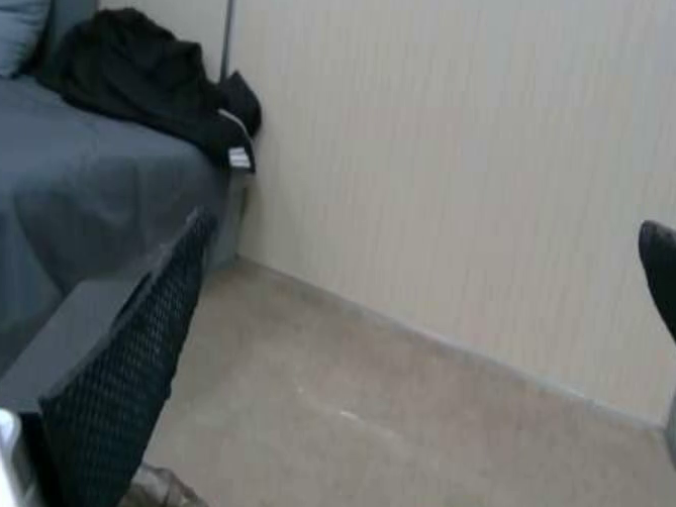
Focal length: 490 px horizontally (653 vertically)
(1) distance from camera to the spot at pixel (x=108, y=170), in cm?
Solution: Around 92.0cm.
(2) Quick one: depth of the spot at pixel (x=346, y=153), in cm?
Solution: Close to 134.1cm.
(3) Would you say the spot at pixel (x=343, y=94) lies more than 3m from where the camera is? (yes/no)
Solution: No
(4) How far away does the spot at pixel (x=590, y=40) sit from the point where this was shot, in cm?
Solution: I'd estimate 108.5cm.
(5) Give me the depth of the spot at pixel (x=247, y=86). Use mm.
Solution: Estimated at 1396mm.
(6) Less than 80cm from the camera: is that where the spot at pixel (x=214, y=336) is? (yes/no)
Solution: No
